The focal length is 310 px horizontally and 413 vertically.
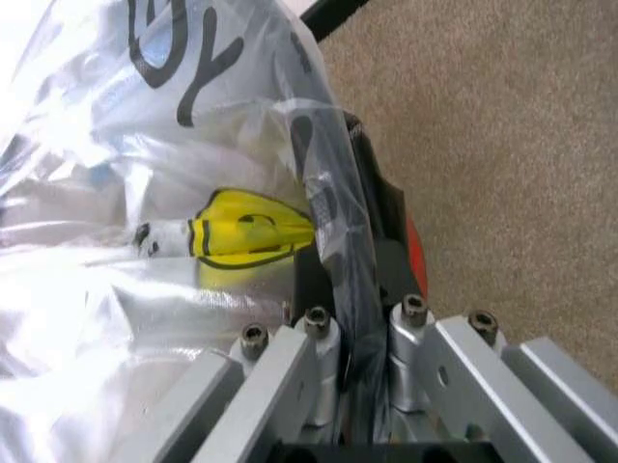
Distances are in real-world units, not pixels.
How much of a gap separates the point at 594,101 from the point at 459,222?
15.5 cm

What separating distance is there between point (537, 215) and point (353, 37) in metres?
0.312

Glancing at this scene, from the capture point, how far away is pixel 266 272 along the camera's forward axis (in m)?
0.136

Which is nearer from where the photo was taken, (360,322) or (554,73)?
(360,322)

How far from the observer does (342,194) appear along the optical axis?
98mm

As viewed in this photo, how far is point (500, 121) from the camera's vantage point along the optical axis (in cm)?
35.9

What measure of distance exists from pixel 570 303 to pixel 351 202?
0.331 m

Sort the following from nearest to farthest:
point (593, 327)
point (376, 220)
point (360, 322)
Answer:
point (360, 322) → point (376, 220) → point (593, 327)

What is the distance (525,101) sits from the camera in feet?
1.141

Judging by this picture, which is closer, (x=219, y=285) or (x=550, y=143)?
(x=219, y=285)

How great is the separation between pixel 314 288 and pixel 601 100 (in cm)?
38.1

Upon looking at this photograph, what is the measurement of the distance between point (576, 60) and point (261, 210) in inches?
15.06

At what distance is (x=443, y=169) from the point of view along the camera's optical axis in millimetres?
388

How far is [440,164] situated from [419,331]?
13.41 inches

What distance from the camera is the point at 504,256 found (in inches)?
13.52

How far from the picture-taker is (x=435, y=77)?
1.328 ft

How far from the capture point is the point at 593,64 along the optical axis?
32.0 cm

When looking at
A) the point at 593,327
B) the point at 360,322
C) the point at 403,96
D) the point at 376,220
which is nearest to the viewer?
the point at 360,322

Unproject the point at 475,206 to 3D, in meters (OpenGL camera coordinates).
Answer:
(0.198, 0.024, -0.364)

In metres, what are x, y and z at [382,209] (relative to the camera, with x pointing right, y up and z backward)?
(0.030, 0.007, -0.125)

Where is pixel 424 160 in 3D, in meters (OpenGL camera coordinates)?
(0.152, 0.071, -0.401)

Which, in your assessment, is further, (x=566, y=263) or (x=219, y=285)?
(x=566, y=263)

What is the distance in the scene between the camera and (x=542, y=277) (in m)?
0.323
